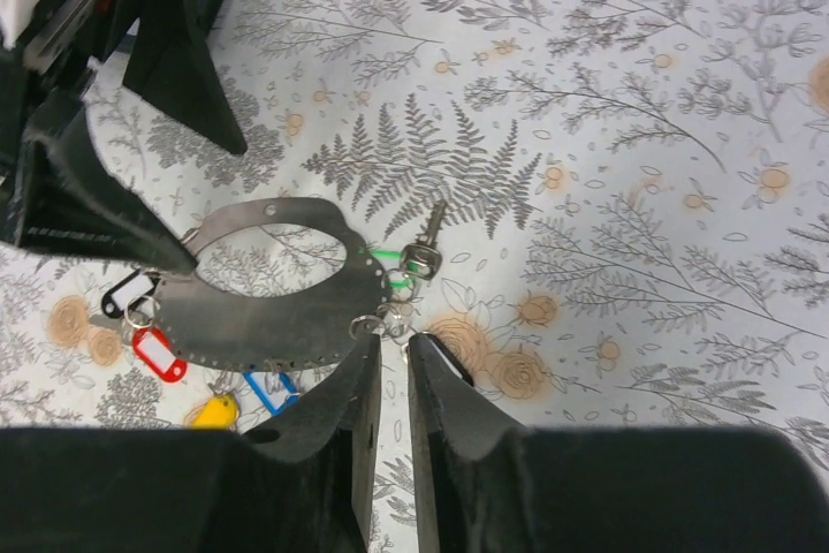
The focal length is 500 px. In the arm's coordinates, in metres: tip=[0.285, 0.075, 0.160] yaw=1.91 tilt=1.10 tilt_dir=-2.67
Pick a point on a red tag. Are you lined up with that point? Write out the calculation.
Red tag: at (149, 342)
Going straight down, the gripper lands at: (462, 364)
Offset right in the image: about -0.220 m
Offset up in the image: about 0.017 m
Image right, in the arm's axes = (cos(yaw), sin(yaw)) = (cos(1.91), sin(1.91)) = (-0.333, 0.943)
Image up, in the arm's axes = (-sin(yaw), cos(yaw)) = (-0.943, -0.333)
Move = offset right * image right + offset up * image up = -0.220 * (-0.333, 0.943) + 0.017 * (-0.943, -0.333) = (0.057, -0.213) m
Goal = tip + move = (0.285, 0.075) + (0.057, -0.213) = (0.342, -0.138) m
Length of the move = sqrt(0.057^2 + (-0.213)^2) = 0.220 m
Lined up (within 0.02 m)? 0.220 >= 0.02, so no
